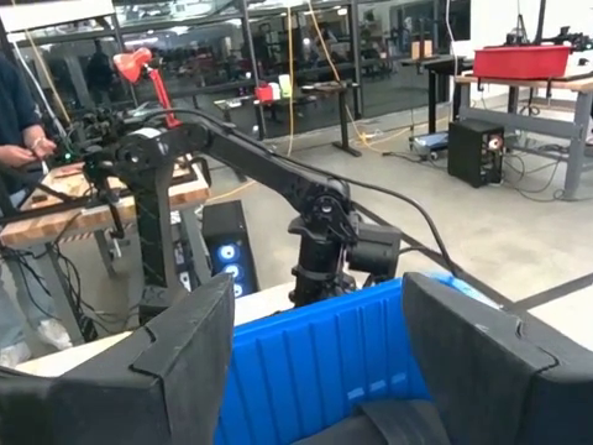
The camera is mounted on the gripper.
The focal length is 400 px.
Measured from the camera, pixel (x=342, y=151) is 484.3 centimetres away.
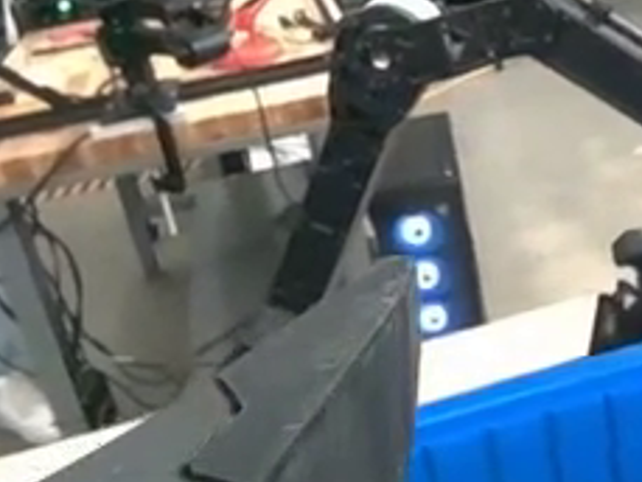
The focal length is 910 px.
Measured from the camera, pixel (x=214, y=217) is 315.3 centimetres away.
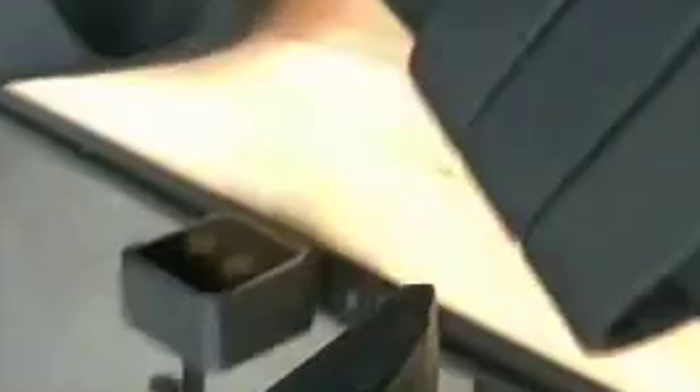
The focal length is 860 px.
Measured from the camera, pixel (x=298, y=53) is 27.4 centimetres away.
